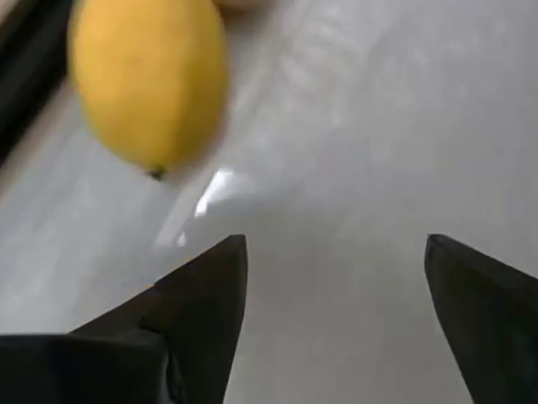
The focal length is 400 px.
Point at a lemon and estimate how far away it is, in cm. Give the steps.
Position in the image: (148, 66)
Opposite edges: (67, 73), (226, 60)
Span in pixels = sqrt((226 - 67)^2 + (73 - 60)^2) = 160 px
Physical span ≈ 4.8 cm
Distance from the camera = focal length * physical span / span in pixels = 400 * 4.8 / 160 = 12.0 cm
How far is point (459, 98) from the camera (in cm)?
18.1
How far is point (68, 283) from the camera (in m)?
0.150
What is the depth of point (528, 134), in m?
0.185
